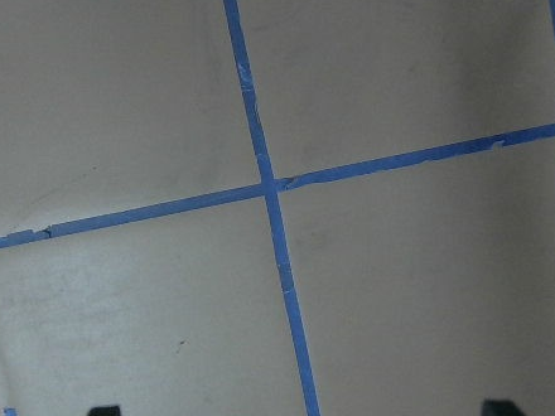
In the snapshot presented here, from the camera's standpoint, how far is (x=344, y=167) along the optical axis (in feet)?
1.507

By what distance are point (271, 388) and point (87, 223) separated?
0.657 ft

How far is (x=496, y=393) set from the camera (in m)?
0.486

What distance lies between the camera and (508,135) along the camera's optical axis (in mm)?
459

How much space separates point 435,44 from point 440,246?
6.13 inches

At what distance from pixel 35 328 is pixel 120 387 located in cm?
8.4

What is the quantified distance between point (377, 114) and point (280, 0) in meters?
0.113

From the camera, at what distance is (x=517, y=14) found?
1.467 feet

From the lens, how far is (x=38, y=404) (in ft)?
1.569

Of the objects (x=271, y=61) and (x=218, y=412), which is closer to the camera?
(x=271, y=61)

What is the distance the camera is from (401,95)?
17.84 inches

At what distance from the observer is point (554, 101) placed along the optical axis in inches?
17.97

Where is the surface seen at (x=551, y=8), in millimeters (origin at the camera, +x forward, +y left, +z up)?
(447, -206, 150)

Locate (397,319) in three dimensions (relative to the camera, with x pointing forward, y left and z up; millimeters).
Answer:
(476, -97, -90)

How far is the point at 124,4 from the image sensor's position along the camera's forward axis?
0.439 meters

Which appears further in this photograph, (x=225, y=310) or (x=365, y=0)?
(x=225, y=310)

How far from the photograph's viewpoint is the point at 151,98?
0.449m

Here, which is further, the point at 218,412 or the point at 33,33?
the point at 218,412

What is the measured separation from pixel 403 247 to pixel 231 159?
15.2 centimetres

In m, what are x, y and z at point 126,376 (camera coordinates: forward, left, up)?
(0.477, 0.123, -0.138)

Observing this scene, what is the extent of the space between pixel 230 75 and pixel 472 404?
329mm
